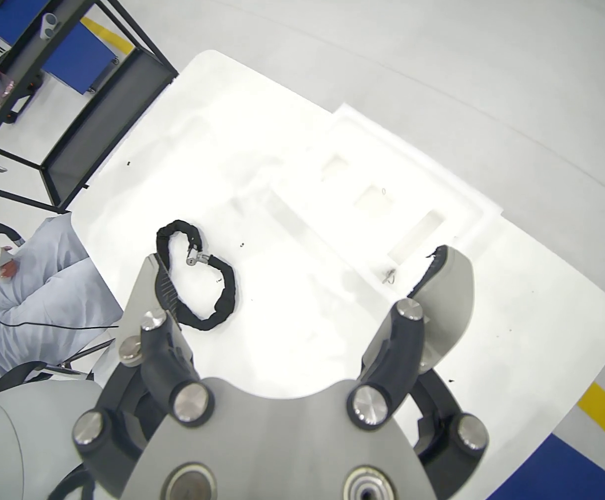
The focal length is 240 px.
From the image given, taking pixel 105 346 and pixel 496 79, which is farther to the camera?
pixel 496 79

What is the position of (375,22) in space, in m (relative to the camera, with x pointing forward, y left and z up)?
(1.150, -0.388, 1.192)

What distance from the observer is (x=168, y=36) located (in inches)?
58.66

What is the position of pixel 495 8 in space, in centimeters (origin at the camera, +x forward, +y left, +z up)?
(101.9, -95.8, 118.6)

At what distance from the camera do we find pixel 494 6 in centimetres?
102.1

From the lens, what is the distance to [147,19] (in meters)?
1.610

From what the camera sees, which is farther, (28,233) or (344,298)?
(28,233)

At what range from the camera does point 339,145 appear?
40.7 centimetres

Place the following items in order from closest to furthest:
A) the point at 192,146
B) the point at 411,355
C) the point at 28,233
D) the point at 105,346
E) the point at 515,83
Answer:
the point at 411,355 < the point at 192,146 < the point at 105,346 < the point at 515,83 < the point at 28,233

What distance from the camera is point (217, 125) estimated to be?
514 millimetres

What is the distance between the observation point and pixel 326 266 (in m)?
0.414

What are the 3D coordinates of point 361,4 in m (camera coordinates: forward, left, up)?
(1.191, -0.327, 1.353)

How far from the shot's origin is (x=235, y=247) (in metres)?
0.457

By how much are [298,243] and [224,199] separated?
0.184 meters

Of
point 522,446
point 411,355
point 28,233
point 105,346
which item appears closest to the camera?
point 411,355

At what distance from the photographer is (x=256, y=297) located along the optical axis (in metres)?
0.432

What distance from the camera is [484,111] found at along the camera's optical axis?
0.958 meters

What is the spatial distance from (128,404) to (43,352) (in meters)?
0.944

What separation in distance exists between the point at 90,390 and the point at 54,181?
1.041m

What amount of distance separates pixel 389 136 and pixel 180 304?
0.484 m

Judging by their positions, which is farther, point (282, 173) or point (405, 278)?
point (282, 173)

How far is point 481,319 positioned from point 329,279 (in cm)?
23.3

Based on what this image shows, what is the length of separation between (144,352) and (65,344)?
0.928 meters
